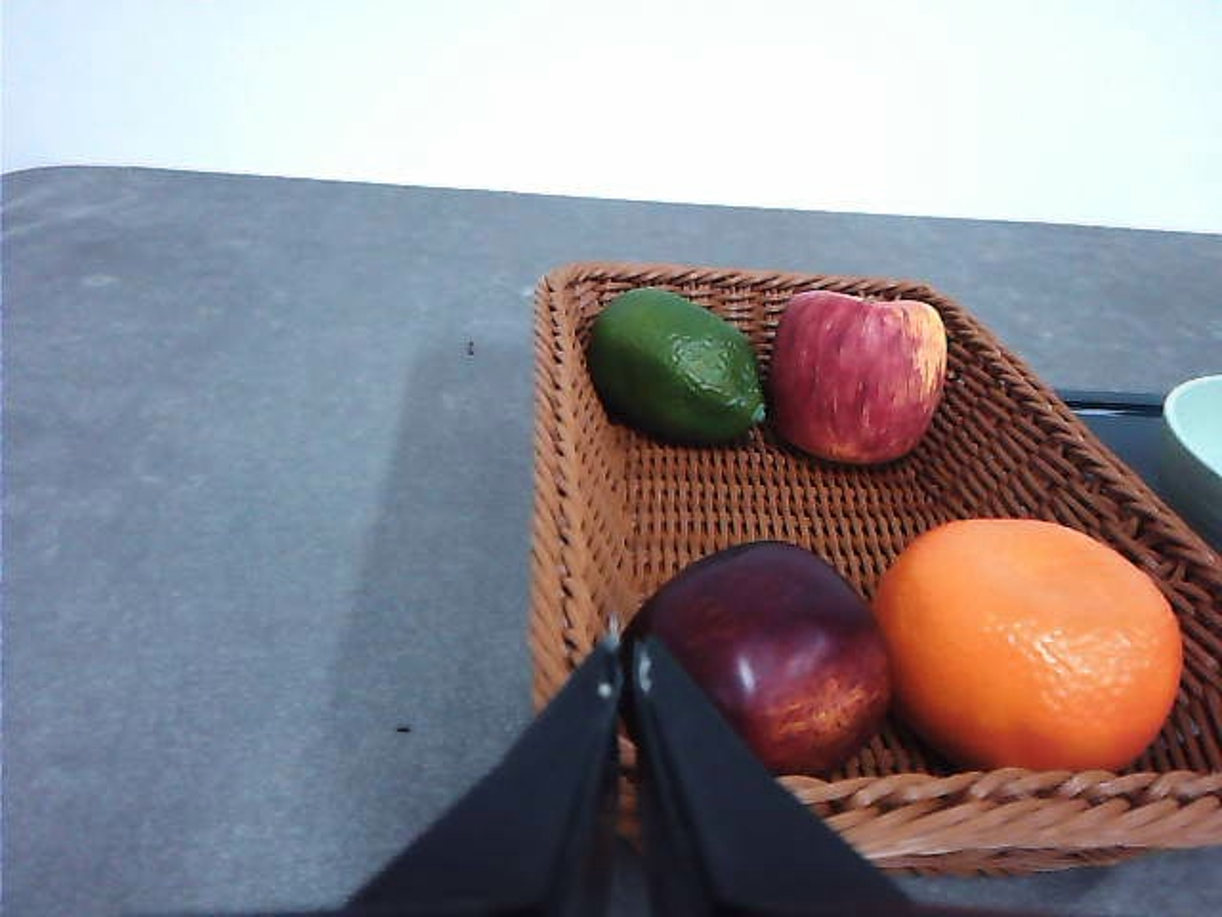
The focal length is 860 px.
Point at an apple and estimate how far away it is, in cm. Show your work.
Pixel: (860, 363)
Opposite edges: (772, 370), (941, 388)
Span in pixels = sqrt((941 - 772)^2 + (388 - 370)^2) = 170 px
Real span: about 6.7 cm
Distance = focal length * real span / span in pixels = 860 * 6.7 / 170 = 33.9 cm
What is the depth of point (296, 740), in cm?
24.9
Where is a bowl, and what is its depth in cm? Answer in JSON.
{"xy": [1190, 469], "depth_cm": 31.4}
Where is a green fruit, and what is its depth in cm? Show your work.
Pixel: (673, 367)
Opposite edges: (594, 327), (762, 417)
Span in pixels = sqrt((762 - 594)^2 + (417 - 327)^2) = 191 px
Real span: about 8.2 cm
Distance = focal length * real span / span in pixels = 860 * 8.2 / 191 = 36.9 cm
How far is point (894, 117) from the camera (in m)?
0.692
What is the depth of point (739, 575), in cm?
21.5
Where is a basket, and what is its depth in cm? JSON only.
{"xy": [631, 507], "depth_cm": 33.7}
